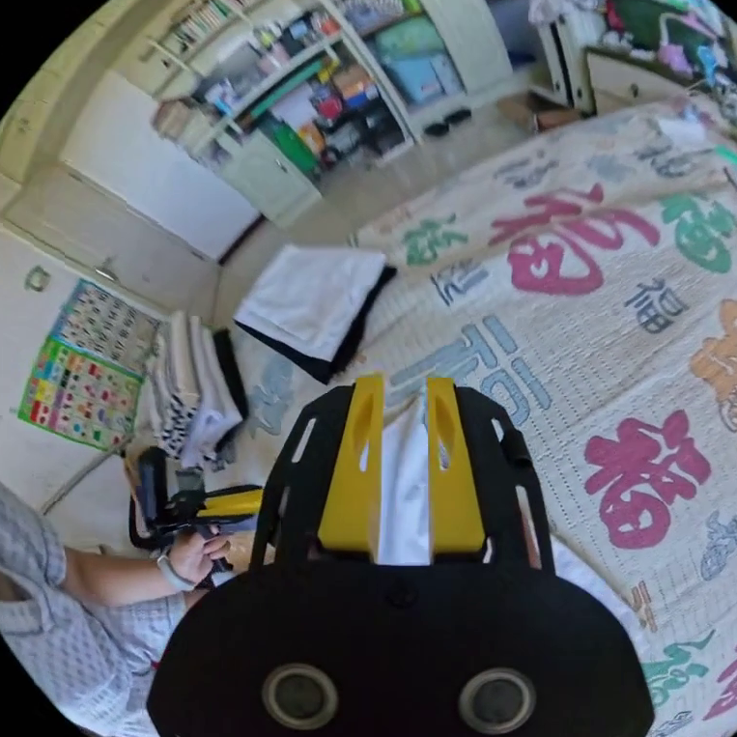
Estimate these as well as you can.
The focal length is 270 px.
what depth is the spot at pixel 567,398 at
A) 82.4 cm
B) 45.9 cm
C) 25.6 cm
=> C
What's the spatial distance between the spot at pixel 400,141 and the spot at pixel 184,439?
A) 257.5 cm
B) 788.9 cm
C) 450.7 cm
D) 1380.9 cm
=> A
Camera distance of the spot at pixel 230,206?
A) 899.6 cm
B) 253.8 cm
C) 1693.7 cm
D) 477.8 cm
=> B
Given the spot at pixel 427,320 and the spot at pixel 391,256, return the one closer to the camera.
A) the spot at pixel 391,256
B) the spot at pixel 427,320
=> B
